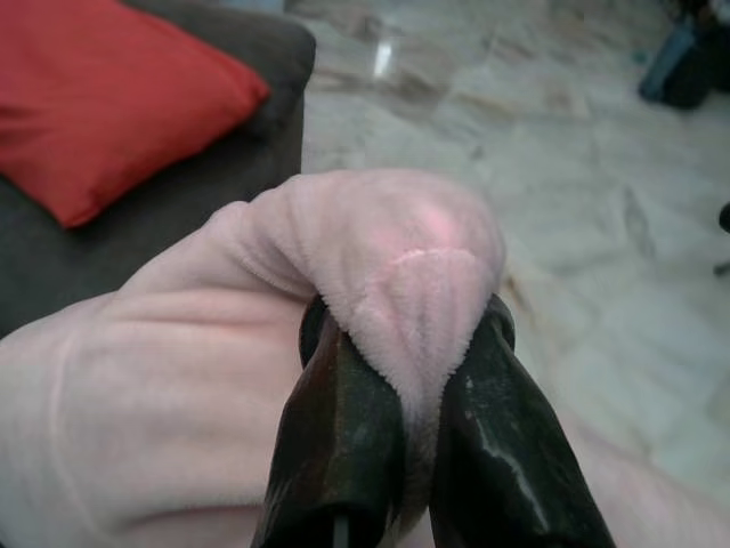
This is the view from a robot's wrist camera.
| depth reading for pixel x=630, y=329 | 112.1 cm. |
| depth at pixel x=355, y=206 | 7.9 cm. |
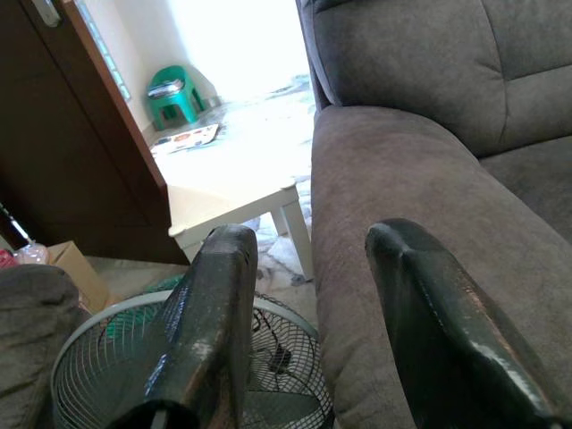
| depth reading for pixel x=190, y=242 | 88.9 cm. |
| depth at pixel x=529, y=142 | 64.1 cm. |
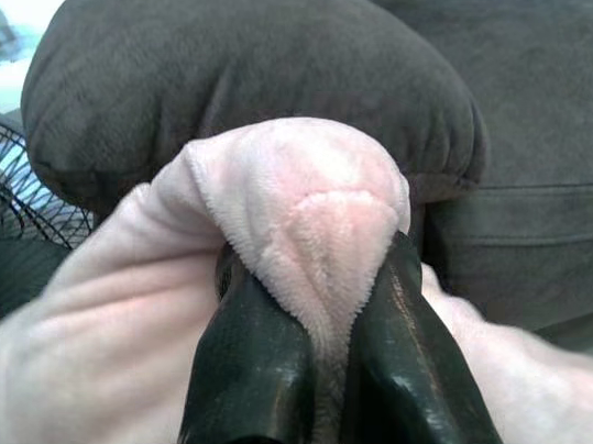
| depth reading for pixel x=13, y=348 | 11.3 cm. |
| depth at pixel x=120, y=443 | 10.2 cm. |
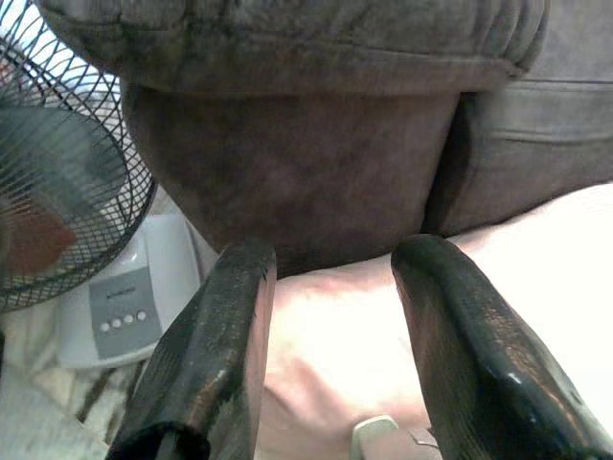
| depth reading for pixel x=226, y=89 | 17.1 cm. |
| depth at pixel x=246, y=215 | 32.0 cm. |
